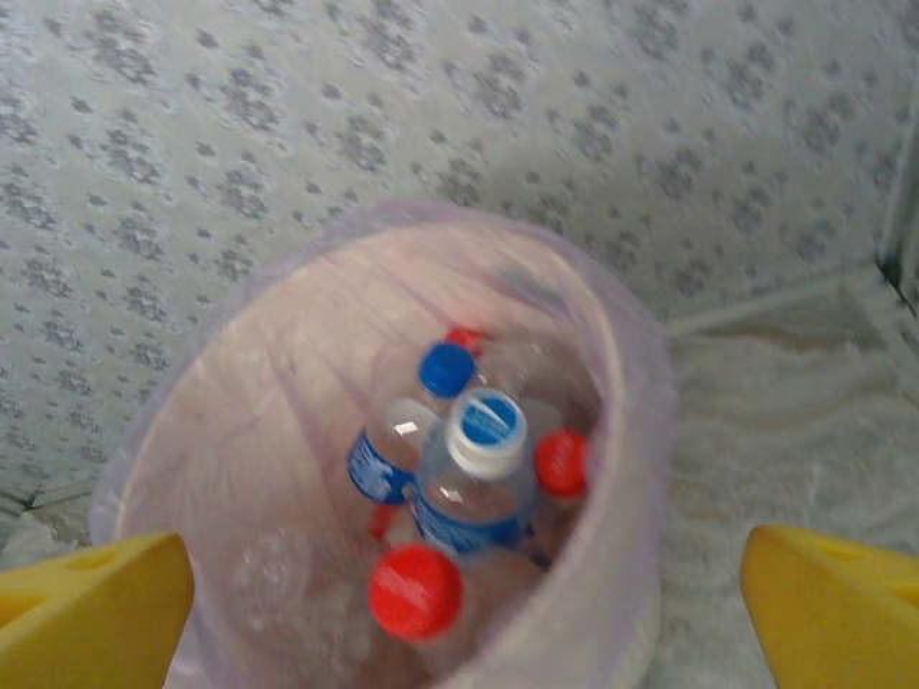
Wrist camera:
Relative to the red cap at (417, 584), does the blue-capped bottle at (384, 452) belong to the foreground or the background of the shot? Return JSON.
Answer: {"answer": "the background"}
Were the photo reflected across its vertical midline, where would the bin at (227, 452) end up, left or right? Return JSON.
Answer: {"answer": "right"}
